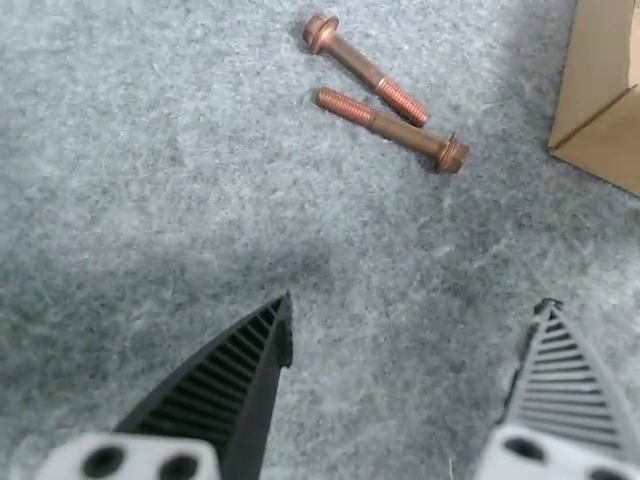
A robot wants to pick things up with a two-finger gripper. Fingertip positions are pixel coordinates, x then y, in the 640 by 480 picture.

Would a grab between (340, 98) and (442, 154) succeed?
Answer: No

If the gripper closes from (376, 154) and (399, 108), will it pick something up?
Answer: No

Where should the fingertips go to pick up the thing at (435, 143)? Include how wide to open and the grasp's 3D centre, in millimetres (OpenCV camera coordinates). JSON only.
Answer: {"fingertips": [[308, 82], [471, 175]], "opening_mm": 90, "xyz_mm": [34, -53, 217]}

